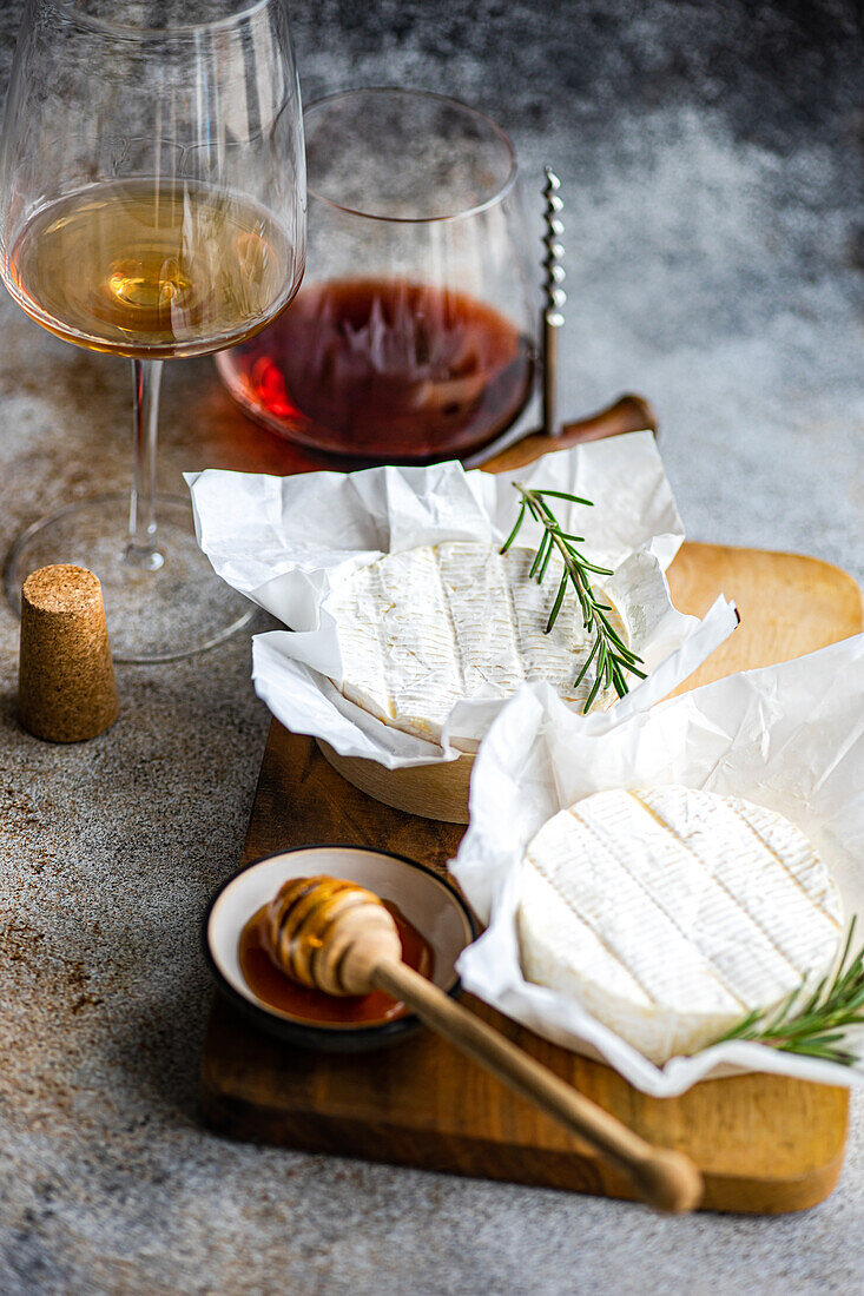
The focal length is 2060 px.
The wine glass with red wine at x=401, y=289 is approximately 9 cm in width.
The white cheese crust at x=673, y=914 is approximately 9 cm in width.
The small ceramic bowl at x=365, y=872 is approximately 8 cm in width.
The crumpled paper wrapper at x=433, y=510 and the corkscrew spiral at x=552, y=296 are 12 cm apart.
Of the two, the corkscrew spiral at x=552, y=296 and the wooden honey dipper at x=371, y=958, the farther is the corkscrew spiral.
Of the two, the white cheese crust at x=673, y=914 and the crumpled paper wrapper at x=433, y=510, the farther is the crumpled paper wrapper.
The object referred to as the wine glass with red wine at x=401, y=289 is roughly 14 cm long.
